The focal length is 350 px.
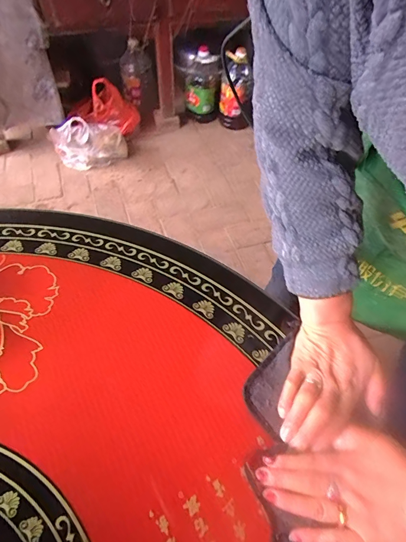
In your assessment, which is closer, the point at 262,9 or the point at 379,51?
the point at 379,51

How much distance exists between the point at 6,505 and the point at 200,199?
123.3 cm

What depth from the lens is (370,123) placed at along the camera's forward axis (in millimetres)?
231

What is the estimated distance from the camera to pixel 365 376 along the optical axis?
1.308ft

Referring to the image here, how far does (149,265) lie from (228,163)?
1239 mm

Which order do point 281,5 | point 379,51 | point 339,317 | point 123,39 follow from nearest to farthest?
point 379,51
point 281,5
point 339,317
point 123,39

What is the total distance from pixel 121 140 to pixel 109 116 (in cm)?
14.4

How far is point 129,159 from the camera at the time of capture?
1.57m

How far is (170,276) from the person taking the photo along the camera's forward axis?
0.51 metres

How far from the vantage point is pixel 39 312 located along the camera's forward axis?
0.47 metres

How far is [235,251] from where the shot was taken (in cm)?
130.8

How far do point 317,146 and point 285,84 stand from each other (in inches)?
2.38

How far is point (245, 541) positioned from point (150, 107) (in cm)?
176.7

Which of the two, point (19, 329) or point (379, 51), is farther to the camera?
point (19, 329)

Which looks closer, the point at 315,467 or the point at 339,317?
the point at 315,467

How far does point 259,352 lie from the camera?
448 millimetres

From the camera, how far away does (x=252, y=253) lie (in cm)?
127.7

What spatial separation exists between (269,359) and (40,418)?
276mm

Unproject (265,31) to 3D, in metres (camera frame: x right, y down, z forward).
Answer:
(0.043, -0.166, 0.241)

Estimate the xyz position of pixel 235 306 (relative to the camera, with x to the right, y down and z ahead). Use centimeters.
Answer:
(4.6, 4.9, 48.5)

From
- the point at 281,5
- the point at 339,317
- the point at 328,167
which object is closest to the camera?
the point at 281,5

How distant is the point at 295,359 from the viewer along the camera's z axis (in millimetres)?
415

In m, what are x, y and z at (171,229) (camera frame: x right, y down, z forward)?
(-0.125, -0.162, 1.369)
